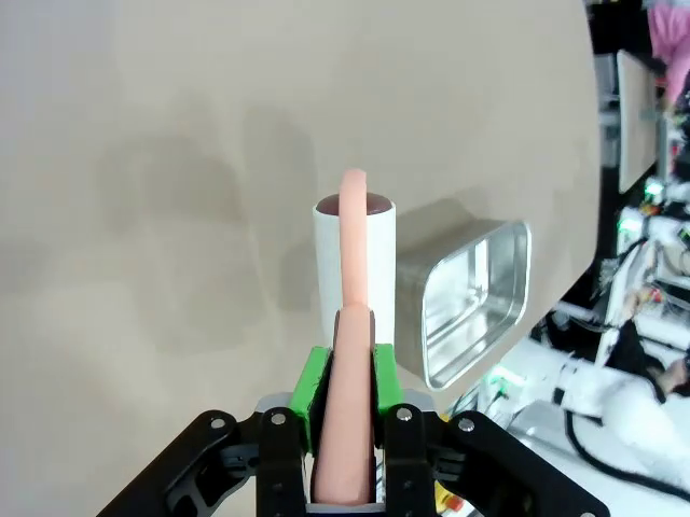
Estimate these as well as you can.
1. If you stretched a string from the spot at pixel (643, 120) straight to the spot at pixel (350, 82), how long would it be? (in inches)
78.2 inches or so.
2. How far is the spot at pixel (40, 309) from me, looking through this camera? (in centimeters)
17.3 centimeters or so.
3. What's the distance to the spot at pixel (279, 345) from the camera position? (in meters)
Depth: 0.283 meters.
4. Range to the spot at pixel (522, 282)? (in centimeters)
40.8 centimeters, roughly.
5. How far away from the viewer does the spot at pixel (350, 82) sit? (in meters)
It's roughly 0.274 meters from the lens.
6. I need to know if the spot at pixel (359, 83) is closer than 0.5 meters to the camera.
yes
